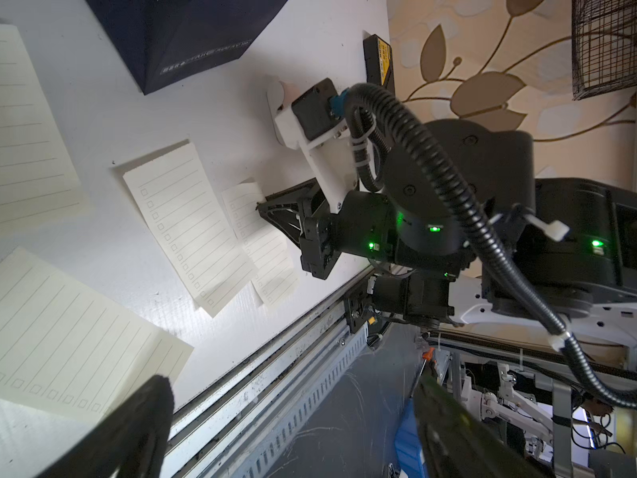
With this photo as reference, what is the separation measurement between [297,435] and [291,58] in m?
0.460

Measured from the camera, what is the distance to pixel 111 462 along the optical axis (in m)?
0.060

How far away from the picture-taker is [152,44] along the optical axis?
172 millimetres

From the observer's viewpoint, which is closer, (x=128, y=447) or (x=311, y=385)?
(x=128, y=447)

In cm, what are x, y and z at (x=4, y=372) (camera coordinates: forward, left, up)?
(13.7, 18.2, -7.3)

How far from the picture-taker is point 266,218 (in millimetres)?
295

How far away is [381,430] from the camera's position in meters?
0.564

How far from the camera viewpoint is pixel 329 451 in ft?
1.327

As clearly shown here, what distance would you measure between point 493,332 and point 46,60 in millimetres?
920

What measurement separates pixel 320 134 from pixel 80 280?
205 mm

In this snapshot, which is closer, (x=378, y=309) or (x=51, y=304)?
(x=51, y=304)

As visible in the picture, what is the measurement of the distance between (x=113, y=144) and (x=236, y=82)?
0.469 feet

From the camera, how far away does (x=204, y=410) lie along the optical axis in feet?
0.797

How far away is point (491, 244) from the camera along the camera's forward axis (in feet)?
0.389

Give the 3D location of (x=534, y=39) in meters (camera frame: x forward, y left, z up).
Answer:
(0.575, -0.425, 0.371)

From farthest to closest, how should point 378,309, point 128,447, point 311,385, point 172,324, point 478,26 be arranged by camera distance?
point 478,26 → point 378,309 → point 311,385 → point 172,324 → point 128,447

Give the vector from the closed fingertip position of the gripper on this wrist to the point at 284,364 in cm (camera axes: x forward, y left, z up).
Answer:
(23.5, 3.4, -9.6)

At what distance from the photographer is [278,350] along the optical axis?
330 millimetres

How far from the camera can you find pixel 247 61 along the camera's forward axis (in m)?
0.286

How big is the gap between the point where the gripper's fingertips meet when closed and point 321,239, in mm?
168

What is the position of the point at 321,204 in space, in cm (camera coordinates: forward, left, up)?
(26.1, -0.1, 3.1)

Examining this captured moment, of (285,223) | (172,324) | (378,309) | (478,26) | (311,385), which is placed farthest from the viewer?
(478,26)

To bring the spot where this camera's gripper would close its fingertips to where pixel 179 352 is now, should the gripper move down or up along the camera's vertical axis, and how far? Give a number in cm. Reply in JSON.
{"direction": "down", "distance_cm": 4.2}

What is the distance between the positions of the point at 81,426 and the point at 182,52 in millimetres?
255

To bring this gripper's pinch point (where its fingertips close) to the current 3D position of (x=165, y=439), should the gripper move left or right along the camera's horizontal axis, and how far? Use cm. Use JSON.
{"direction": "left", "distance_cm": 4.3}

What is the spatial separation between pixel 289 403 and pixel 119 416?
30.1 cm

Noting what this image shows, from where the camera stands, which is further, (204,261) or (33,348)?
(204,261)
